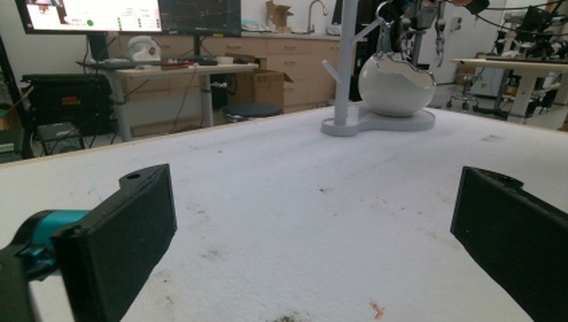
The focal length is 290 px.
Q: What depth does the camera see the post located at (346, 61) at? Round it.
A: Approximately 43 cm
